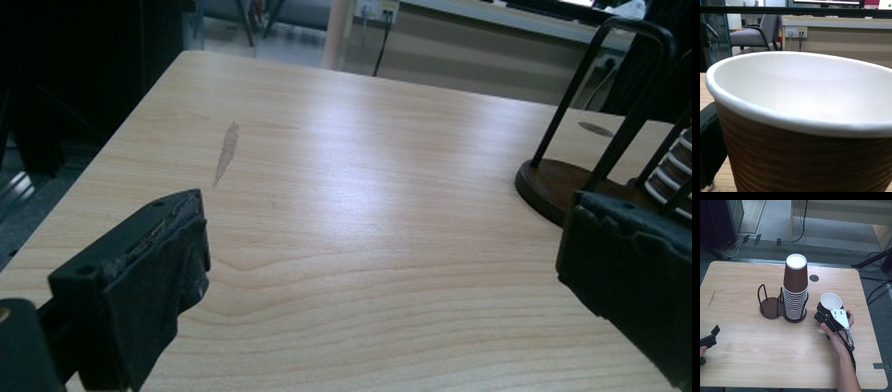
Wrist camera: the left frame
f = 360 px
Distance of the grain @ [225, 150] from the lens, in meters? It's 0.247 metres away.
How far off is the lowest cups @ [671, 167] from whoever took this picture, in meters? It's 0.278 metres away.
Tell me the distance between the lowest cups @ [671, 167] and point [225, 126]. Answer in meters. Close to 0.353 metres.
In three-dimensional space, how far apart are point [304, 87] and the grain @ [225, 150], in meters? Roughly 0.172 metres.
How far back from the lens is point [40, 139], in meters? Somewhere near 1.070 metres.
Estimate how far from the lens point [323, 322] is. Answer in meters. Close to 0.148 metres.
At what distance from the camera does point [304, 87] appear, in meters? The depth is 0.389 metres.
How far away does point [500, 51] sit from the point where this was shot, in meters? Looks like 1.567 metres.
